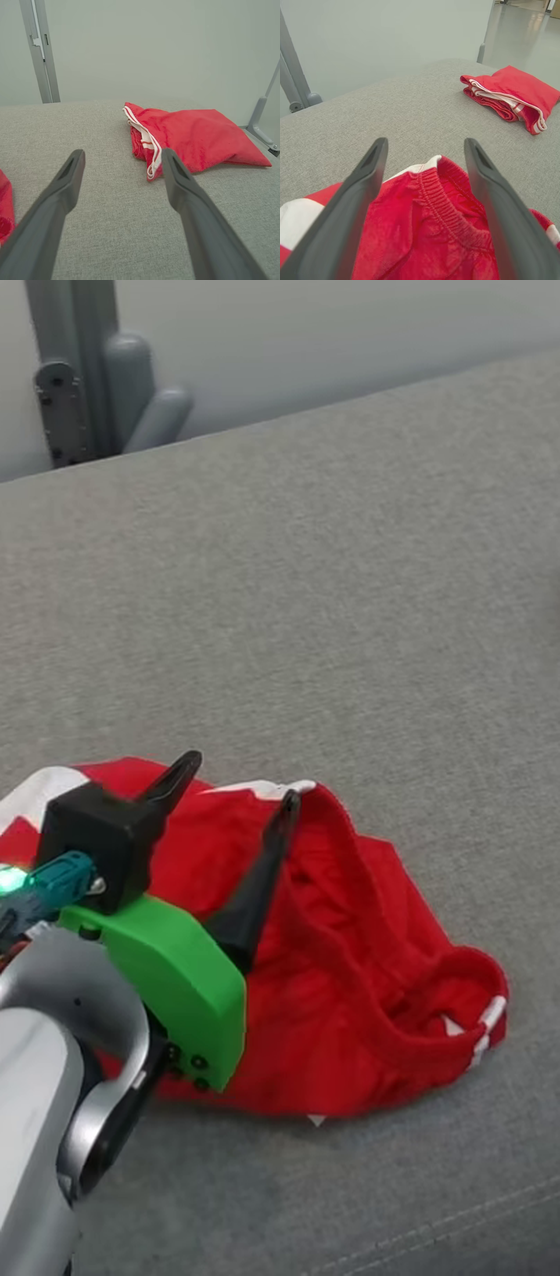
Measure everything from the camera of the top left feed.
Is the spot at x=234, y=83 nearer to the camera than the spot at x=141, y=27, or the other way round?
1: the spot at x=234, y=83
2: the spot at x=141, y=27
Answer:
2
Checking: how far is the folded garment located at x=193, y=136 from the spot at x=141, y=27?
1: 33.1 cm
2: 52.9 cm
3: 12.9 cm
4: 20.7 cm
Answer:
2
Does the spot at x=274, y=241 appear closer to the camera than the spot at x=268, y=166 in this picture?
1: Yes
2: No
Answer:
1
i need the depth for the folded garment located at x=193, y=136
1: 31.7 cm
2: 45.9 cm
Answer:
1
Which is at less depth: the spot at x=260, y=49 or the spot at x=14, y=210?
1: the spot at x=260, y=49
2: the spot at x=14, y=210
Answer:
2
